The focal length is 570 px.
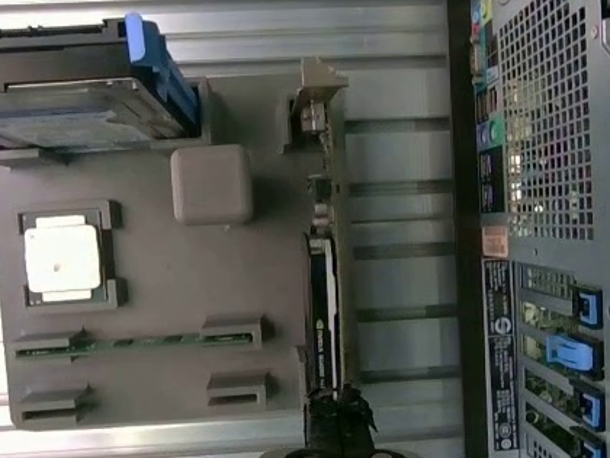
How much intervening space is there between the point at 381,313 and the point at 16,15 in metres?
0.294

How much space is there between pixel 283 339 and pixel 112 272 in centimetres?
11.2

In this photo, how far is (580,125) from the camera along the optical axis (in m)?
0.233

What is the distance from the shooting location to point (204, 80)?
1.034 ft

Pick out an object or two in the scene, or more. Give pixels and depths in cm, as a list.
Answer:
- grey tray (159, 281): 35.2 cm
- gpu (323, 310): 28.2 cm

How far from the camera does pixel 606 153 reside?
0.212 m

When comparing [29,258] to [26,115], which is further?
[29,258]

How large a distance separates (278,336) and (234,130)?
0.428ft

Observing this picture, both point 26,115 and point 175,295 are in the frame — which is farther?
point 175,295

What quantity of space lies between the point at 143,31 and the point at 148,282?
0.627 feet

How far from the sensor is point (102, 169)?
35.1cm

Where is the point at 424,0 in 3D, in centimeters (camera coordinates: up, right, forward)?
(14.4, 7.6, 36.2)

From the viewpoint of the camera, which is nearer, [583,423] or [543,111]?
[583,423]

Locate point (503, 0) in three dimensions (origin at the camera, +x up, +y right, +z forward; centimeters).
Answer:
(12.0, 10.4, 30.1)

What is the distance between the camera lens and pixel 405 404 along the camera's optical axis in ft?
1.194

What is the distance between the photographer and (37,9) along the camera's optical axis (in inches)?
14.03

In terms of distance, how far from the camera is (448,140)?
36.4 centimetres

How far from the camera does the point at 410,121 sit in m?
0.363
